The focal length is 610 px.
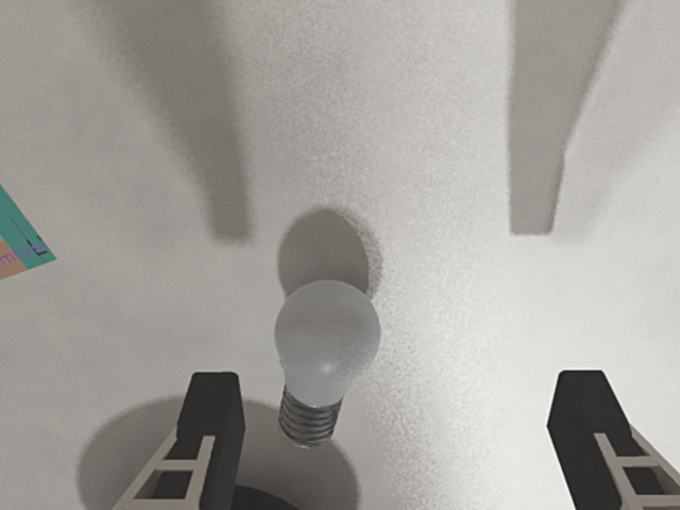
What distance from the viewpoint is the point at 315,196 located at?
15.5cm

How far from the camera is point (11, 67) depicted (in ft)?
0.461

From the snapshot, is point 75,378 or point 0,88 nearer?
point 0,88

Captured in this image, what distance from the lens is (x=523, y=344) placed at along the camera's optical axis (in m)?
0.179

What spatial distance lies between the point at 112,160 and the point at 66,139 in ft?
0.037

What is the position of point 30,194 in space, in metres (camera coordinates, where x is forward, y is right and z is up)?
(0.157, -0.078, 0.015)

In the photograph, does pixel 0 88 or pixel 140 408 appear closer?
pixel 0 88

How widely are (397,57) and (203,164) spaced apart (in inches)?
2.10

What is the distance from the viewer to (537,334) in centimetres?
17.7

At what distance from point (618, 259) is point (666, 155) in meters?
0.030

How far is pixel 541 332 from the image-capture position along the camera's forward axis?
176 mm

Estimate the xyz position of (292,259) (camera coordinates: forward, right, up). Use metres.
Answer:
(0.165, -0.013, -0.001)

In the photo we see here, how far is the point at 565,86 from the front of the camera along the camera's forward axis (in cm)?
14.0

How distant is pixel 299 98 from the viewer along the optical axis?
5.61 inches

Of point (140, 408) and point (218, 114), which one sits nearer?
point (218, 114)

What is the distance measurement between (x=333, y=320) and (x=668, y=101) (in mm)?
94

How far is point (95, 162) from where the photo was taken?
152 millimetres

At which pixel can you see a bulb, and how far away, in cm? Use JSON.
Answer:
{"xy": [322, 356], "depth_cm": 14.7}
